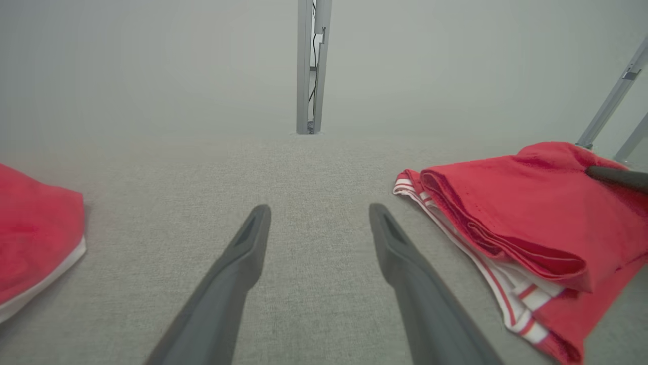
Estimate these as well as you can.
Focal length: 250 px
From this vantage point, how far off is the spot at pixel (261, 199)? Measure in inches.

9.6

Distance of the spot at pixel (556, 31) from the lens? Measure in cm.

63.2

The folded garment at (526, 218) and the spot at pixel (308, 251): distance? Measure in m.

0.196

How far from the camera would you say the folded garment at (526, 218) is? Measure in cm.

21.6

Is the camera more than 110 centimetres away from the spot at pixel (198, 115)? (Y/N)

N

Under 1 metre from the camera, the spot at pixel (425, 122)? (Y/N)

Y

